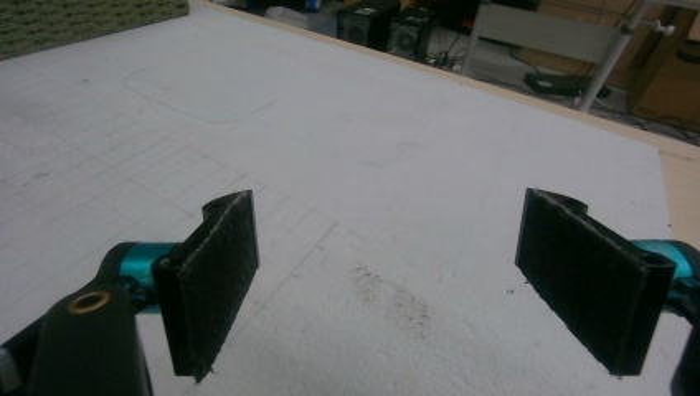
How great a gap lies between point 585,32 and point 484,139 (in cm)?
167.9

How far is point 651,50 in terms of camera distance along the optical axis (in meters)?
1.909

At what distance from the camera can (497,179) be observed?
276 mm

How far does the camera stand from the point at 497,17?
1652 millimetres

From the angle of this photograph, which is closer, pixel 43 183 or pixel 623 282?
pixel 623 282

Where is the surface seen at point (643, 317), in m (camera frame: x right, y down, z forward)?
(0.054, 0.022, 0.066)

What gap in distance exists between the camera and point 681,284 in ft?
0.225

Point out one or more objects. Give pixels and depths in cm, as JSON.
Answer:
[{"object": "rounded rectangle", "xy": [208, 91], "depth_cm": 34.1}]

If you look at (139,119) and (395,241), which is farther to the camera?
(139,119)

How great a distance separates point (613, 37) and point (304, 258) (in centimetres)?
189.0

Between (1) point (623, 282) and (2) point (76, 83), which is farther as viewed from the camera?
(2) point (76, 83)

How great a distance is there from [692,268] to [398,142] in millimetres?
241

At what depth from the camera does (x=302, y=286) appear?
0.191 metres

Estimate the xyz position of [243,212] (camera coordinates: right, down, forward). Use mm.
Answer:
(-28, 4, 96)

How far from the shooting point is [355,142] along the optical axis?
296 millimetres

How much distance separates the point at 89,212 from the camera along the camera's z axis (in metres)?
0.216

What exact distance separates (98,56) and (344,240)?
35.4 centimetres

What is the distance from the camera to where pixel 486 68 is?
223.2 centimetres
